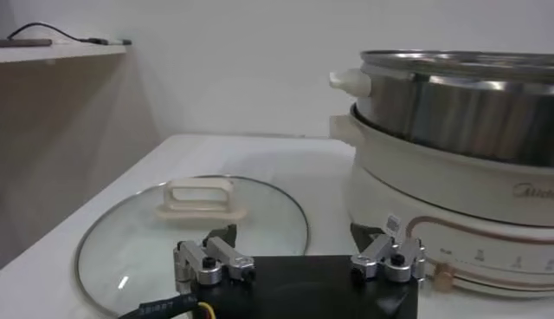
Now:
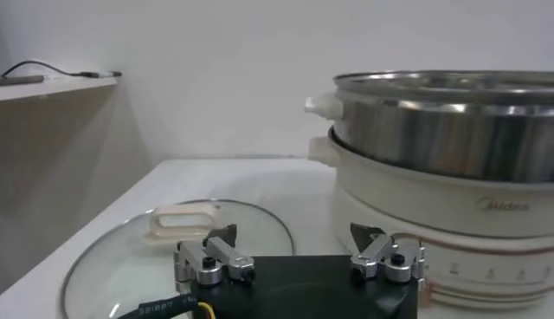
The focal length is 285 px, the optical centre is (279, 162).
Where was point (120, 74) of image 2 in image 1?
[130, 43]
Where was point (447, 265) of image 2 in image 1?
[472, 251]
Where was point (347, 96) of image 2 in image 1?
[375, 71]
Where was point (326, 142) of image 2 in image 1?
[348, 120]
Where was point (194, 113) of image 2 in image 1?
[205, 87]
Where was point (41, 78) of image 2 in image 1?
[48, 42]
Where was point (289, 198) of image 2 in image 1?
[301, 177]
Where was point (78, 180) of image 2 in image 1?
[85, 151]
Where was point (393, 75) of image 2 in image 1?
[421, 55]
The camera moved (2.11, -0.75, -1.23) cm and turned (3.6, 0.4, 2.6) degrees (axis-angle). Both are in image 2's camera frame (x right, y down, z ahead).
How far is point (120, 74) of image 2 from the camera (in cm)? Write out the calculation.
Same point in image 1: (130, 43)
Lens distortion: small
Without the rotation = (130, 43) rotated by (-3.6, -0.4, -2.6) degrees = (126, 70)
Disparity in x = 126 - 120 = 6 px, too small to triangulate
Estimated depth ~ 67.6 cm
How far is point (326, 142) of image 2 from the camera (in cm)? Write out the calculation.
Same point in image 1: (348, 120)
Lens distortion: small
Without the rotation = (348, 120) rotated by (-3.6, -0.4, -2.6) degrees = (344, 135)
Disparity in x = 344 - 326 = 18 px
Pixels from centre = 344 - 279 = 65 px
Depth = (focal length * move right - pixels from centre * move ahead) / disparity = (285 * 2.11 - 65 * (-1.23)) / 18 = (601.35 - (-79.95)) / 18 = 681.3 / 18 = 37.8 cm
